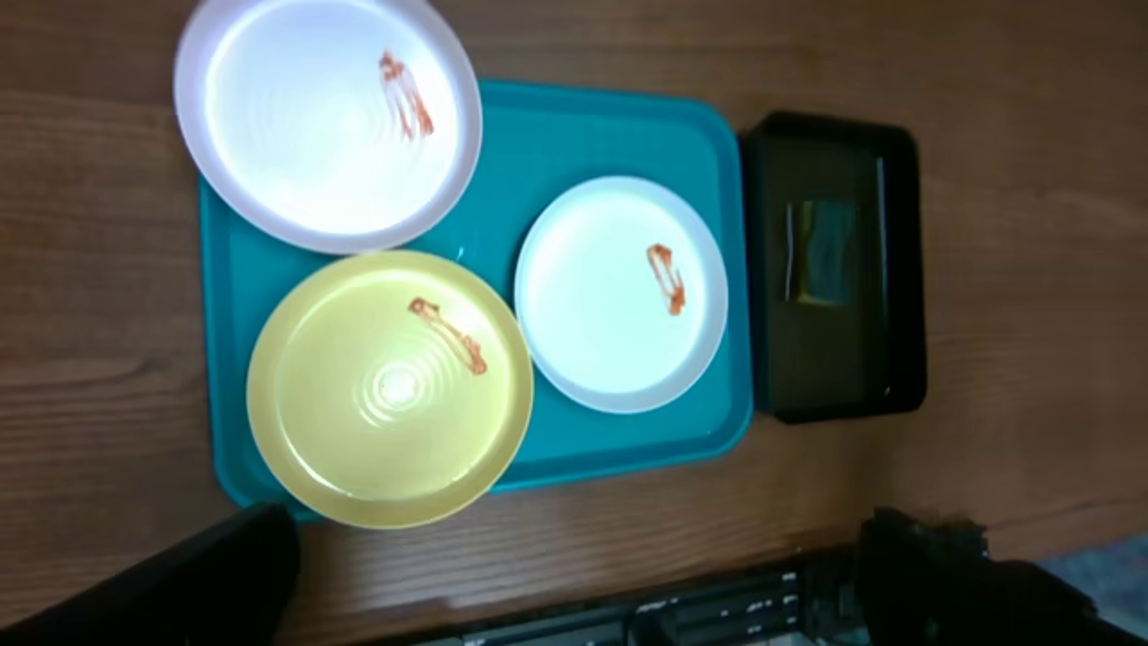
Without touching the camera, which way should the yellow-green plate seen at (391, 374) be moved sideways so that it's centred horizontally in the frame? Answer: Right.
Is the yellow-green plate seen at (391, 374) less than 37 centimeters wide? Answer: Yes.
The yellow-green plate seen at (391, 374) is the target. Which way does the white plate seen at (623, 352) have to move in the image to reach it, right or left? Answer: Left.
